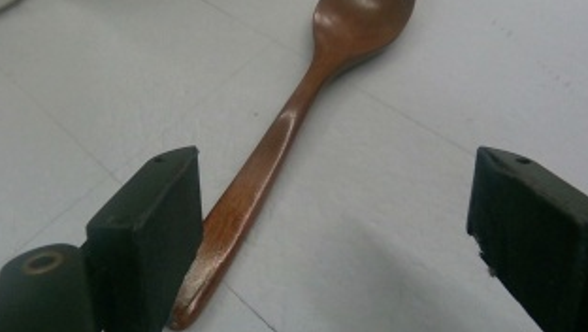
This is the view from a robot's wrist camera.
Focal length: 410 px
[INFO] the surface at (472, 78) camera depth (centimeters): 17.3
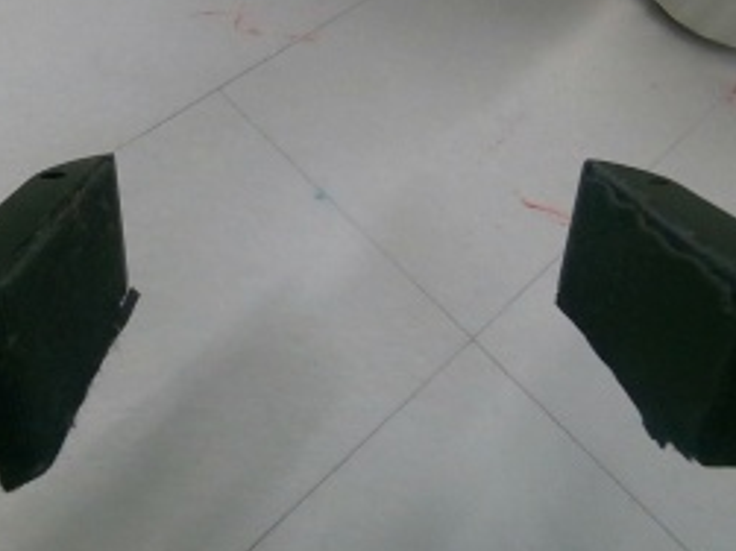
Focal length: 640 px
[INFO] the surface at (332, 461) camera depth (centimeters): 12.9
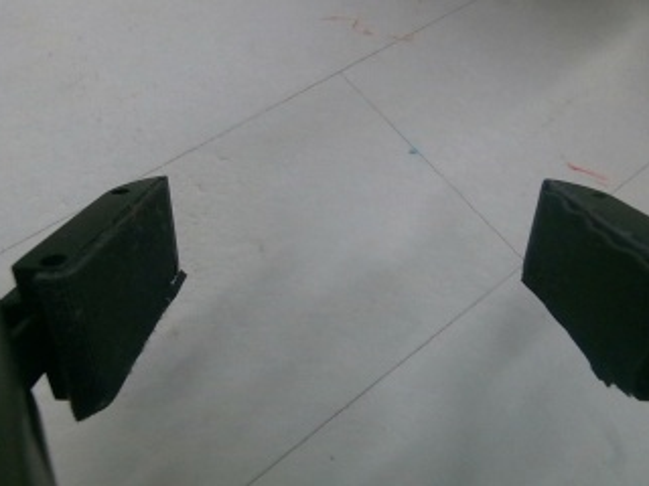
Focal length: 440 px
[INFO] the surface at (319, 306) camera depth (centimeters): 12.1
